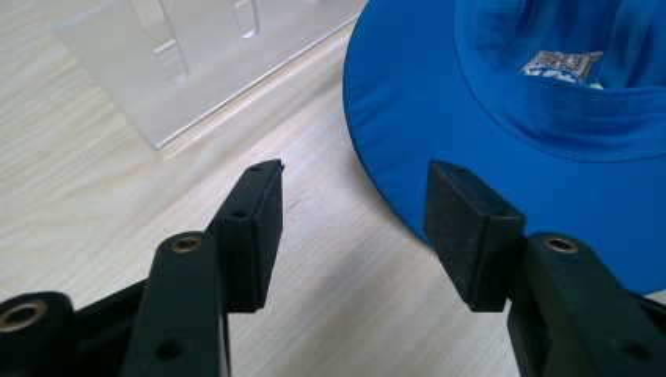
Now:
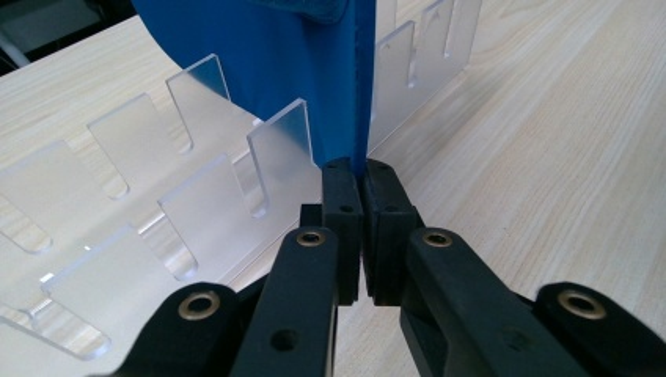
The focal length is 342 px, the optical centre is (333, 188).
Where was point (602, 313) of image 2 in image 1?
on the gripper
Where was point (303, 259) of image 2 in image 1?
on the gripper
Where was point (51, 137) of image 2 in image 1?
out of view
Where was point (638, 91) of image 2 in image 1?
out of view
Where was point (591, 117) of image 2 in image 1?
out of view
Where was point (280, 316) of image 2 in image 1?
on the gripper
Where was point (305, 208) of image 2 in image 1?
on the gripper
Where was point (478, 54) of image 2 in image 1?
out of view
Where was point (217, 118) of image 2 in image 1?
out of view
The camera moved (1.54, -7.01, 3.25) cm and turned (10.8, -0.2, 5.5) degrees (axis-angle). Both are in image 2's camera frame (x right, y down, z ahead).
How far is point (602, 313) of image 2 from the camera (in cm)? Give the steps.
In image 1: it moves with the camera, so can't triangulate
Estimated depth ≈ 5.7 cm
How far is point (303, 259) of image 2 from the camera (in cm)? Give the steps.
In image 1: it moves with the camera, so can't triangulate
Estimated depth ≈ 6.9 cm
